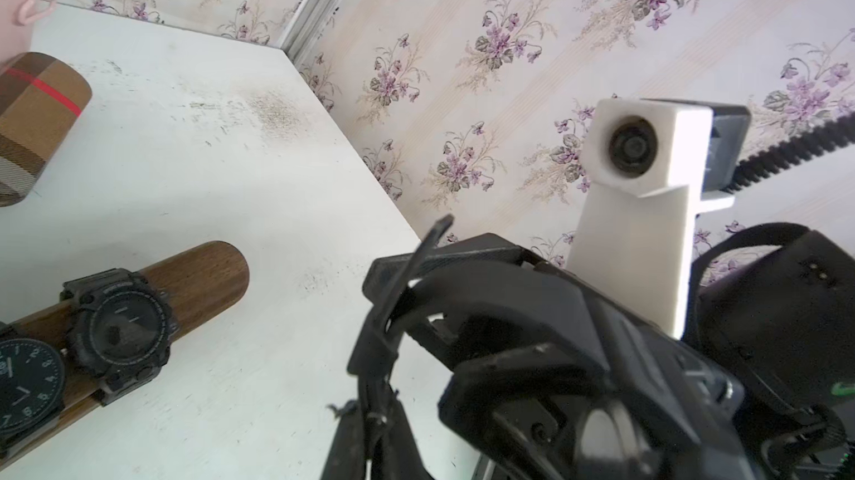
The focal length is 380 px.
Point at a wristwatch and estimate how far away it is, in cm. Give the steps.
Position in the image: (122, 330)
Endpoints: (99, 272), (142, 385)
Apparent size = sqrt((142 - 99)^2 + (385 - 272)^2) = 121 px
True size: about 6.5 cm
Depth = focal length * true size / apparent size = 380 * 6.5 / 121 = 20.4 cm
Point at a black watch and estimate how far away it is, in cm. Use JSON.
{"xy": [8, 386], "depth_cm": 17.1}
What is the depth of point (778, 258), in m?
0.168
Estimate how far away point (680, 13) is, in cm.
51.4
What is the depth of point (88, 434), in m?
0.247
